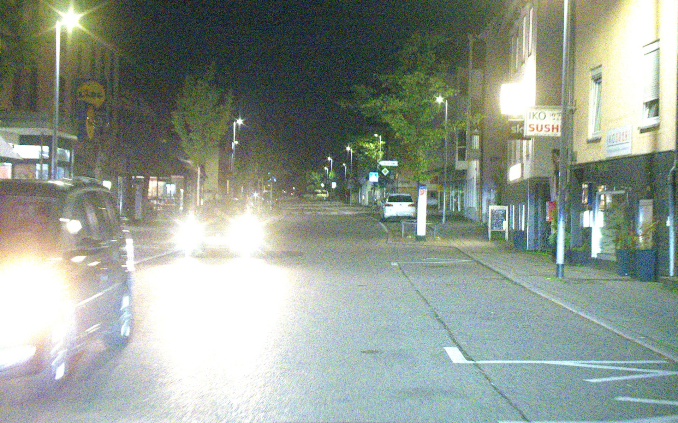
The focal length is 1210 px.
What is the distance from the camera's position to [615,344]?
498 inches

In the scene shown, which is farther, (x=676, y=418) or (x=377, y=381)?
(x=377, y=381)

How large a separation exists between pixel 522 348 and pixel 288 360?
2571 millimetres

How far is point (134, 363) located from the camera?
11139mm

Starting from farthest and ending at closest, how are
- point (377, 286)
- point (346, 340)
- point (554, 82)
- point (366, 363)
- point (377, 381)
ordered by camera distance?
point (554, 82) > point (377, 286) > point (346, 340) > point (366, 363) > point (377, 381)

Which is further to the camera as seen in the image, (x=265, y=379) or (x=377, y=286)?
(x=377, y=286)

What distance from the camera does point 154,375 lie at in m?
10.4

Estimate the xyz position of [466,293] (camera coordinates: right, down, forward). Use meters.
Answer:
(2.06, 1.36, 19.13)

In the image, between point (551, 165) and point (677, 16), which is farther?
point (551, 165)

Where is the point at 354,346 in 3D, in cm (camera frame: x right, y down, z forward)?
(18, 143, 1245)

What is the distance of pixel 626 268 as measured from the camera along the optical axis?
2369cm

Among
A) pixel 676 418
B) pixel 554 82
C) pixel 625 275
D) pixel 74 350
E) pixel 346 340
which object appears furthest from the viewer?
pixel 554 82

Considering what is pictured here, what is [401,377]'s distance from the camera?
10419mm

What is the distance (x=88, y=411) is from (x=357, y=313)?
7656 mm

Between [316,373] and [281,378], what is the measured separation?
1.33 feet

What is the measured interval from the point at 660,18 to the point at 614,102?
10.8ft

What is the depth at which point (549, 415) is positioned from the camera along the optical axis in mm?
8621

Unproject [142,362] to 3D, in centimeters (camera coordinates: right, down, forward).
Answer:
(-178, 142, 1112)

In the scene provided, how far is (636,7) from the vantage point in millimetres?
23518

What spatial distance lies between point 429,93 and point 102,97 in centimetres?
1642

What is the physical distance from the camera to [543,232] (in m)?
33.3

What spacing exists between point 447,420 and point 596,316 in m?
7.34

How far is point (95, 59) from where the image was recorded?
57444 millimetres
